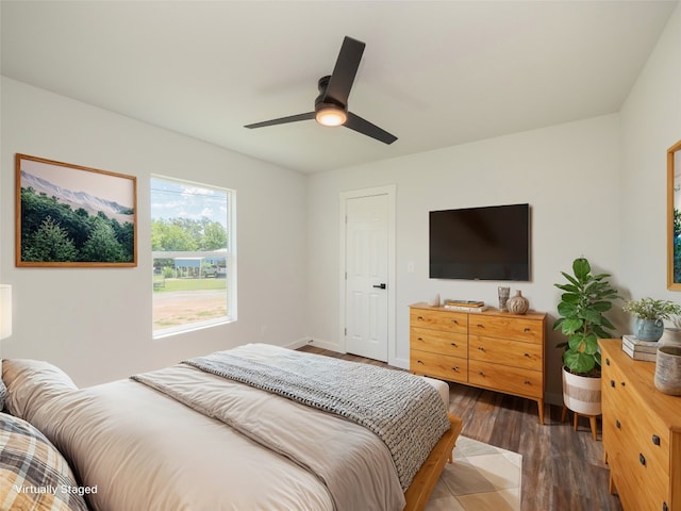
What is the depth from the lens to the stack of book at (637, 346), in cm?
155.5
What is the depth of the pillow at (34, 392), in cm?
141.9
